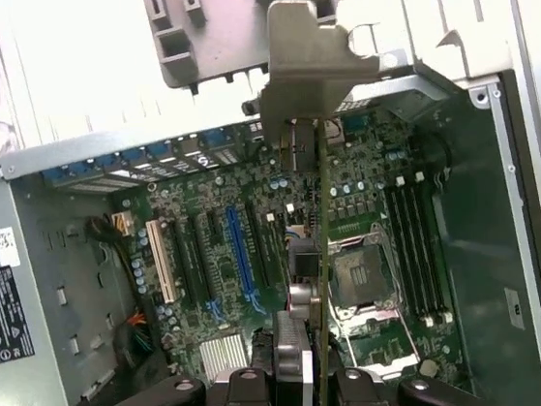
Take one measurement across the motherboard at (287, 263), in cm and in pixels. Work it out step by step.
Real size ≈ 32.0 cm
Edge pixels: (135, 283), (439, 244)
Size in pixels = √((439 - 135)² + (283 - 244)²) = 306 px
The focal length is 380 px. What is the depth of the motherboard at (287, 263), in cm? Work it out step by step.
Distance from the camera = focal length · real size / size in pixels = 380 · 32.0 / 306 = 39.7 cm
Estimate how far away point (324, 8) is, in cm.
37.1
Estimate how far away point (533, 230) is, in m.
0.249
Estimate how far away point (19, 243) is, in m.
0.255
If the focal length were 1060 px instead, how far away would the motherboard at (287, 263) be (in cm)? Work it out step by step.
Distance from the camera = focal length · real size / size in pixels = 1060 · 32.0 / 306 = 110.8 cm
